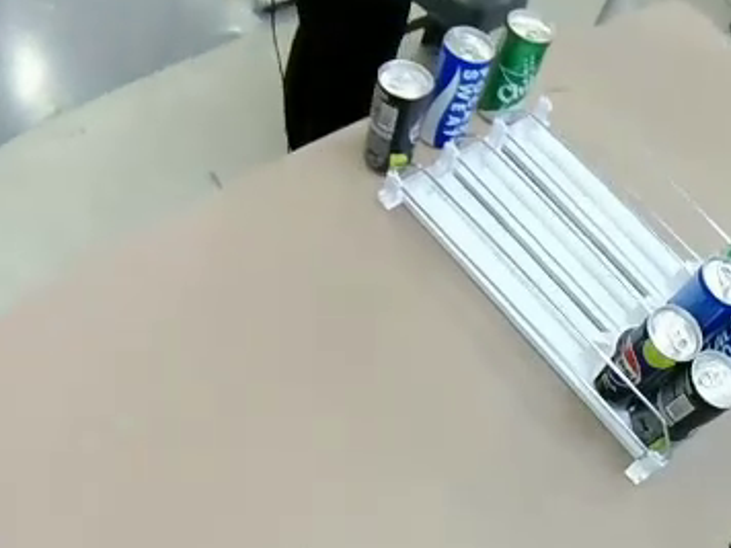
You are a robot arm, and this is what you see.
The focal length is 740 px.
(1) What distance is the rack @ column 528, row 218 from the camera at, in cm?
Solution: 76
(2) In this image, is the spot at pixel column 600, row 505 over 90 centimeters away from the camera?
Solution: No.
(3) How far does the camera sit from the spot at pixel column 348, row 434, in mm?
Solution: 618
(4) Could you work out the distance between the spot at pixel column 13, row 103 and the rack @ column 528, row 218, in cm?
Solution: 171
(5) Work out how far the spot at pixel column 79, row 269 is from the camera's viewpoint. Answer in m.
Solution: 0.66
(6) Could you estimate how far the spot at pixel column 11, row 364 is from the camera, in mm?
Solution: 605
